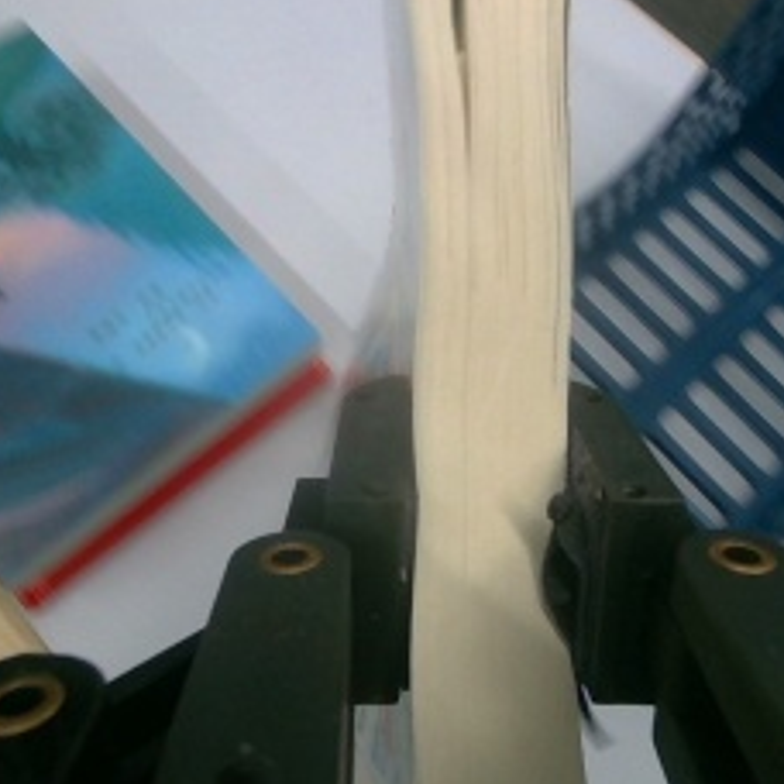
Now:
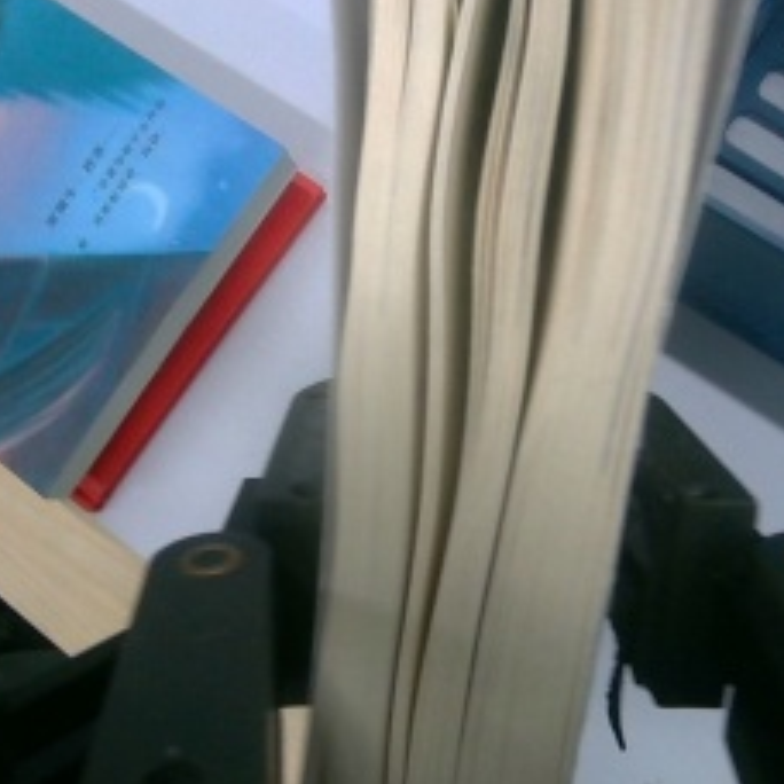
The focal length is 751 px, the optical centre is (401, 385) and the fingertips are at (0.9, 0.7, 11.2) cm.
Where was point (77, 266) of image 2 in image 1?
[107, 382]
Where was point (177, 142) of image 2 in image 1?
[229, 304]
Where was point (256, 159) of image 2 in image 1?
[292, 338]
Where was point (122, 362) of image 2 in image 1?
[120, 476]
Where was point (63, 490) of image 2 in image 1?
[19, 581]
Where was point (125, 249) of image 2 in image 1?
[159, 379]
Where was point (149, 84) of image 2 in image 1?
[218, 251]
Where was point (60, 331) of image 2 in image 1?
[70, 434]
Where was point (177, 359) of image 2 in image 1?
[169, 486]
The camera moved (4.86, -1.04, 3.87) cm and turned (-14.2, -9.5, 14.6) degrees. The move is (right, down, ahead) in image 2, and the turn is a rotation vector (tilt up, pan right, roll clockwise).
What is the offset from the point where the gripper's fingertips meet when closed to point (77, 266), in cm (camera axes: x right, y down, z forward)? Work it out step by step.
Match in image 1: (107, 382)
Lens distortion: small
With the camera's turn undone = (107, 382) rotated by (14.2, 9.5, -14.6) degrees = (223, 256)
Shift in x = 223 - 77 = 146 px
Pixels from centre = 223 - 401 = -178 px
Depth = (focal length * move right - pixels from centre * move ahead) / shift = (751 * 4.86 - (-178) * 3.87) / 146 = (3649.86 - (-688.86)) / 146 = 4338.72 / 146 = 29.7 cm
Right of the camera = (x - centre x) * depth / focal length = (77 - 401) * 29.7 / 751 = -12.8 cm
Down from the camera = (y - centre y) * depth / focal length = (266 - 385) * 29.7 / 751 = -4.7 cm
Offset = (right, down, depth) - fingertips = (-12.8, -4.7, 29.7) - (0.9, 0.7, 11.2) = (-13.7, -5.4, 18.5) cm
Is that point where the fingertips would close? no
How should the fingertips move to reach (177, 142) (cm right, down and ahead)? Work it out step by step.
Match in image 1: (229, 304)
Lens distortion: small
With the camera's turn undone = (229, 304) rotated by (14.2, 9.5, -14.6) degrees = (311, 146)
Shift in x = 311 - 177 = 134 px
Pixels from centre = 311 - 401 = -90 px
Depth = (focal length * move right - pixels from centre * move ahead) / shift = (751 * 4.86 - (-90) * 3.87) / 134 = (3649.86 - (-348.3)) / 134 = 3998.16 / 134 = 29.8 cm
Right of the camera = (x - centre x) * depth / focal length = (177 - 401) * 29.8 / 751 = -8.9 cm
Down from the camera = (y - centre y) * depth / focal length = (142 - 385) * 29.8 / 751 = -9.6 cm
Offset = (right, down, depth) - fingertips = (-8.9, -9.6, 29.8) - (0.9, 0.7, 11.2) = (-9.8, -10.3, 18.6) cm
Is that point where the fingertips would close? no
